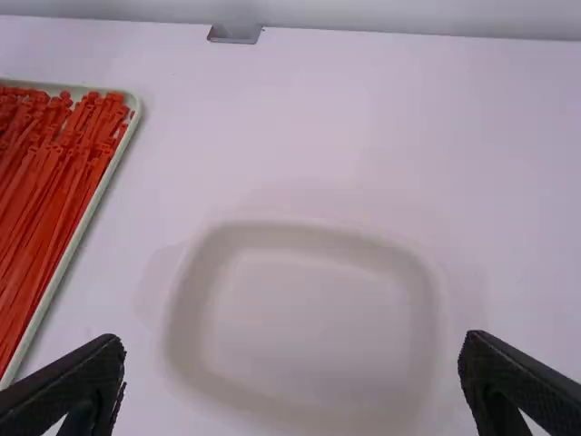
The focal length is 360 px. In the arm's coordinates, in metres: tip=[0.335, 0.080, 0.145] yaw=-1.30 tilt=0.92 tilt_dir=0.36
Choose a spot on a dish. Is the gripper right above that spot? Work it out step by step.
Dish: at (300, 313)
Where the gripper would land: (324, 380)
Gap right in the picture ≈ -0.017 m
Gap up in the picture ≈ 0.047 m
Picture right, in the arm's axes = (cos(yaw), sin(yaw)) = (cos(-1.30), sin(-1.30)) = (0.267, -0.964)
Picture up, in the arm's axes = (-sin(yaw), cos(yaw)) = (0.964, 0.267)
Move = gap right × picture right + gap up × picture up = -0.017 × (0.267, -0.964) + 0.047 × (0.964, 0.267) = (0.041, 0.029) m
Goal = tip + move = (0.335, 0.080) + (0.041, 0.029) = (0.376, 0.109) m
Length of the move = √(0.041² + 0.029²) = 0.050 m
Lined up (within 0.02 m)? 0.050 ≥ 0.02, so no
